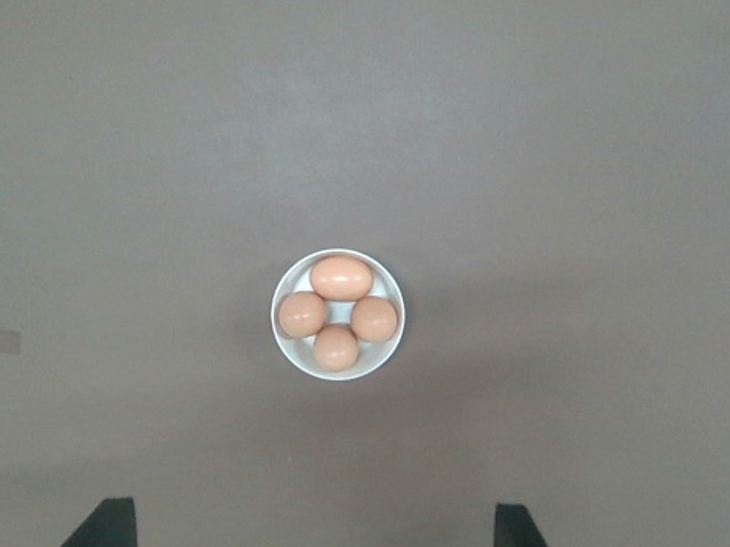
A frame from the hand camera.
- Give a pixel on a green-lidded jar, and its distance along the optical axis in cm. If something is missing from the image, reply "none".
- none
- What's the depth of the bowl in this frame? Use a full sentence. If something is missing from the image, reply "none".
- In camera coordinates, the bowl has a depth of 57.6 cm.
